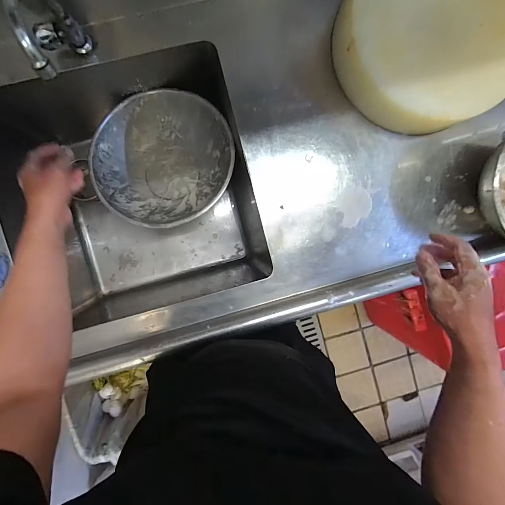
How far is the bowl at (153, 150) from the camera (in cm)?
75.2
